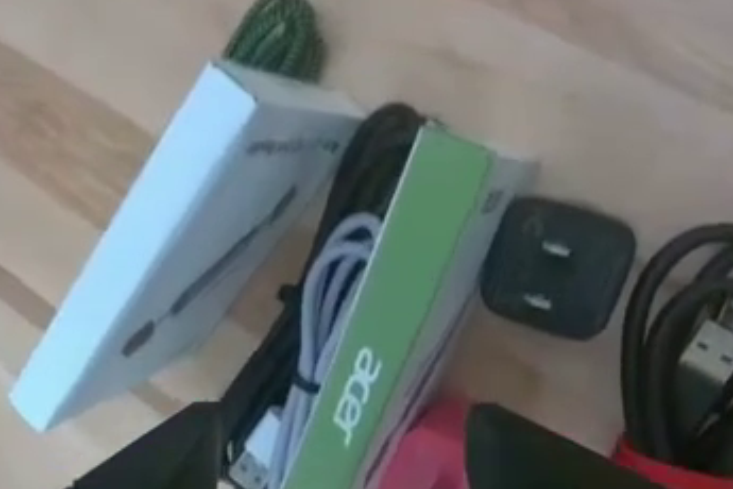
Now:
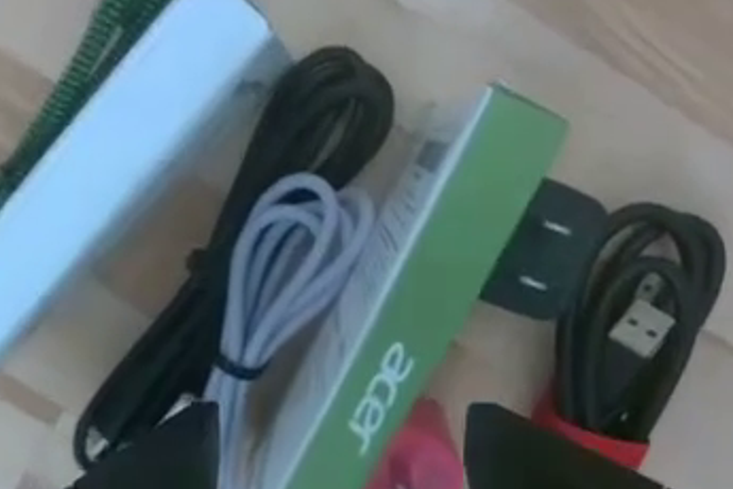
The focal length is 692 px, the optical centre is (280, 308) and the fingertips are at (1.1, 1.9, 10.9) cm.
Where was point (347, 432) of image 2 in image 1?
[333, 426]
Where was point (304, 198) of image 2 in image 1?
[363, 235]
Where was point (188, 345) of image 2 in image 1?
[281, 365]
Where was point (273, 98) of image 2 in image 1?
[344, 153]
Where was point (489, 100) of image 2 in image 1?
[421, 138]
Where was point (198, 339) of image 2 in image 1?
[290, 360]
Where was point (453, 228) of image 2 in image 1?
[401, 249]
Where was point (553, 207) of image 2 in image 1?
[563, 231]
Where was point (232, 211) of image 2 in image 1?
[315, 250]
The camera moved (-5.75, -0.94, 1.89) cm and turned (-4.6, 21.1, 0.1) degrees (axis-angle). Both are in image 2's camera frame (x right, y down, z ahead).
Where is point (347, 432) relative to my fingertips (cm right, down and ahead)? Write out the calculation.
Same point in image 1: (333, 426)
Lens distortion: small
Without the rotation = (333, 426) rotated by (4.6, -21.1, -0.1) degrees = (73, 373)
Disparity in x = 73 - 347 = -274 px
Pixels from centre = 73 - 280 = -207 px
Depth = (focal length · move right - pixels from centre · move ahead) / disparity = (692 · (-5.75) - (-207) · 1.89) / (-274) = (-3979 - (-391.23)) / (-274) = -3587.77 / (-274) = 13.1 cm
Right of the camera = (x - centre x) · depth / focal length = (347 - 280) · 13.1 / 692 = 1.3 cm
Down from the camera = (y - centre y) · depth / focal length = (432 - 308) · 13.1 / 692 = 2.3 cm
From the fingertips = (right, down, depth) - fingertips = (1.3, 2.3, 13.1) - (1.1, 1.9, 10.9) = (0.2, 0.4, 2.2) cm
If I closed now, would that point be between the fingertips? no
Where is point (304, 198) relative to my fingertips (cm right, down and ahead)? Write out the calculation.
Same point in image 1: (363, 235)
Lens distortion: small
Without the rotation = (363, 235) rotated by (4.6, -21.1, -0.1) degrees = (103, 175)
Disparity in x = 103 - 304 = -201 px
Pixels from centre = 103 - 280 = -177 px
Depth = (focal length · move right - pixels from centre · move ahead) / disparity = (692 · (-5.75) - (-177) · 1.89) / (-201) = (-3979 - (-334.53)) / (-201) = -3644.47 / (-201) = 18.1 cm
Right of the camera = (x - centre x) · depth / focal length = (304 - 280) · 18.1 / 692 = 0.6 cm
Down from the camera = (y - centre y) · depth / focal length = (198 - 308) · 18.1 / 692 = -2.9 cm
From the fingertips = (right, down, depth) - fingertips = (0.6, -2.9, 18.1) - (1.1, 1.9, 10.9) = (-0.5, -4.8, 7.2) cm
If I closed now, would that point be between the fingertips? no
